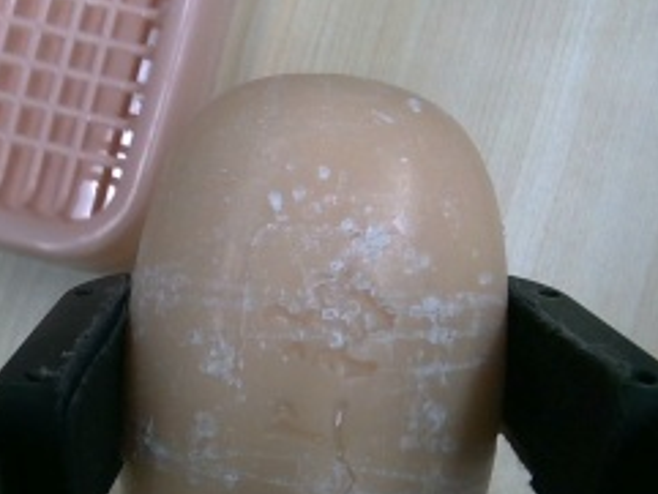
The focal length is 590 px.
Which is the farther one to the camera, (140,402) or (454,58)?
(454,58)

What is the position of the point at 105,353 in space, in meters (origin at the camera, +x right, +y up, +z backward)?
(-0.029, -0.014, -0.074)

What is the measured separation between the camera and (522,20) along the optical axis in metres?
0.176

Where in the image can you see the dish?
(20, 88)

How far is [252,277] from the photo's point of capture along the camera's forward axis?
0.074 meters

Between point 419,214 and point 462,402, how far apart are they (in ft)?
0.085

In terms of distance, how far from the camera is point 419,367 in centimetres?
7.8

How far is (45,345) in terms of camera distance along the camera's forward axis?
7.1 centimetres

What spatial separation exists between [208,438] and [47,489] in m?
0.020

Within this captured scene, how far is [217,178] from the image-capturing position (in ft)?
0.257

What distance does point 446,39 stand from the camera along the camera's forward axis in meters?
0.173

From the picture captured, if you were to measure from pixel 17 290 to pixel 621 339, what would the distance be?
14.3 cm

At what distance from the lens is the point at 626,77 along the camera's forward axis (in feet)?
0.581

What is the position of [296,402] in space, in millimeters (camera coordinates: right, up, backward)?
(-4, -20, -74)

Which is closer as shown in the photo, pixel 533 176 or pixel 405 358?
pixel 405 358

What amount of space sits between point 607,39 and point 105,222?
0.478ft

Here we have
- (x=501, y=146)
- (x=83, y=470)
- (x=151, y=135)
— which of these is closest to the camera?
(x=83, y=470)

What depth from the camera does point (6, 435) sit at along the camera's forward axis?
0.062m
